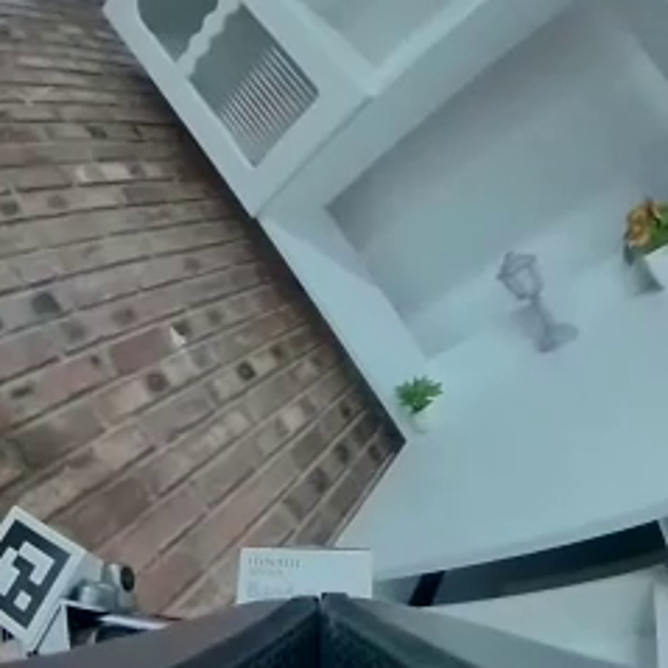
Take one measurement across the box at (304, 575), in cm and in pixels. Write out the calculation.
True size ≈ 8.6 cm
Edges: (238, 575), (373, 575)
Size in pixels = 373 - 238 = 135 px
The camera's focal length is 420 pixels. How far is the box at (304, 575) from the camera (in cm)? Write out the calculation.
Distance from the camera = focal length · true size / size in pixels = 420 · 8.6 / 135 = 26.8 cm
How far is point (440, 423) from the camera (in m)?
0.752
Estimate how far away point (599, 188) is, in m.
0.678
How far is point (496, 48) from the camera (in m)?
0.582
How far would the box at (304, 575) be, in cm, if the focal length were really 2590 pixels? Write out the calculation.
Distance from the camera = focal length · true size / size in pixels = 2590 · 8.6 / 135 = 165.0 cm
